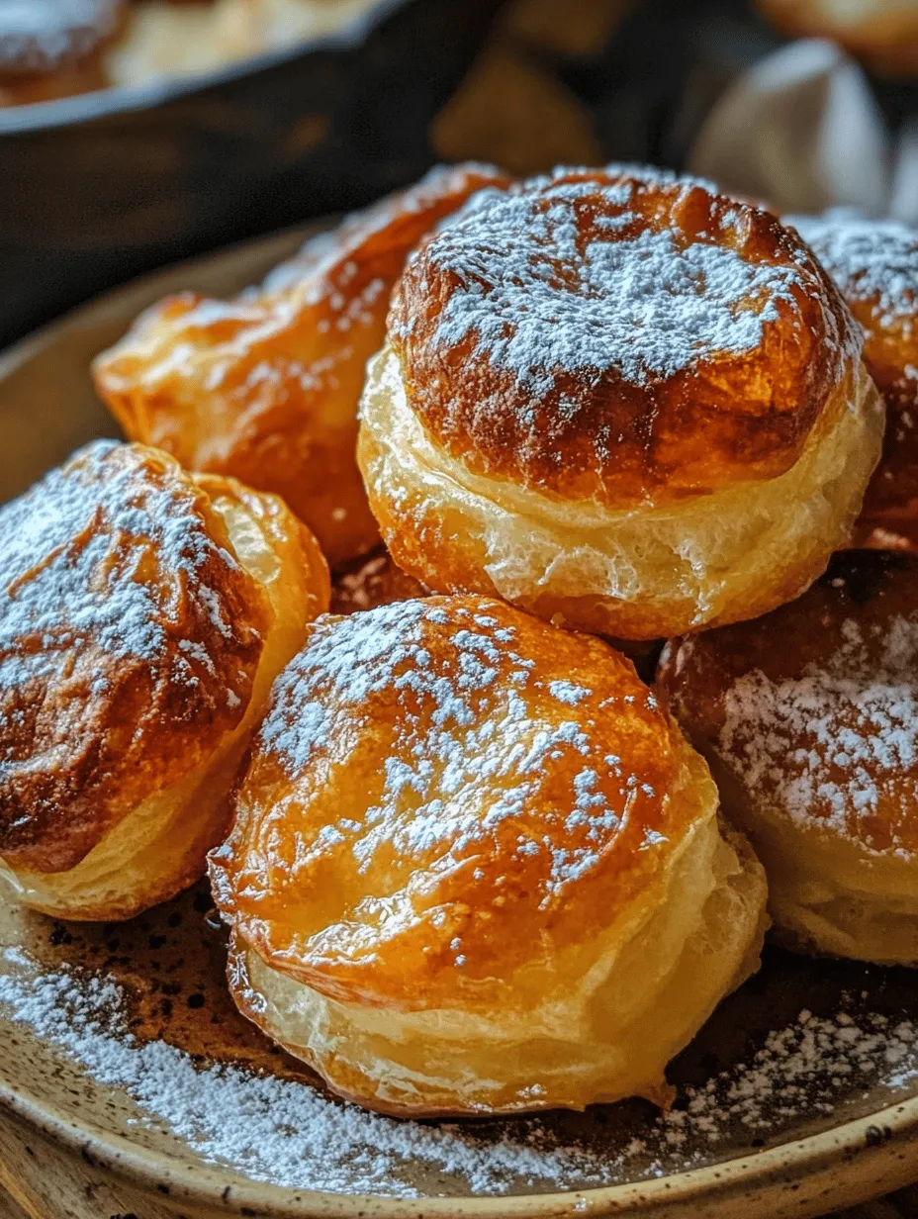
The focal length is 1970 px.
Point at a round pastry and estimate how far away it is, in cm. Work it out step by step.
Location: (478, 870)
Opposite edges: (273, 708), (692, 1035)
Size in pixels = √((692 − 273)² + (1035 − 708)²) = 531 px
Actual size ≈ 6.8 cm
Depth = focal length × actual size ÷ size in pixels = 1970 × 6.8 ÷ 531 = 25.2 cm
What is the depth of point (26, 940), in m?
0.28
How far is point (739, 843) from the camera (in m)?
0.27
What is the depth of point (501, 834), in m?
0.25
